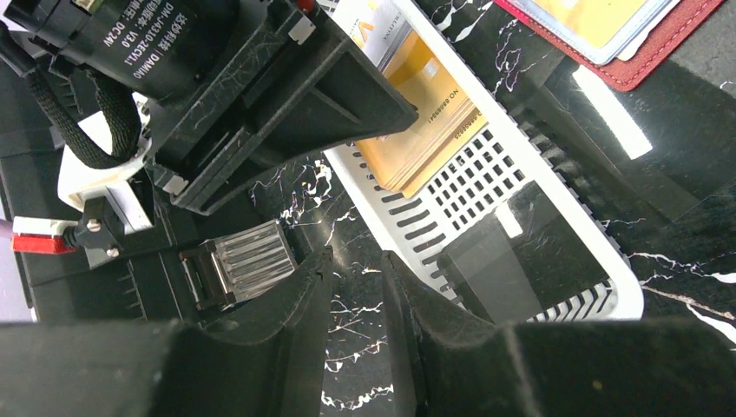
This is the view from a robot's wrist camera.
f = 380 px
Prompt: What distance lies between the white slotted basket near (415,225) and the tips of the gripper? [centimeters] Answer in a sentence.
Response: Right now, the white slotted basket near (415,225) is 10.5 cm from the gripper tips.

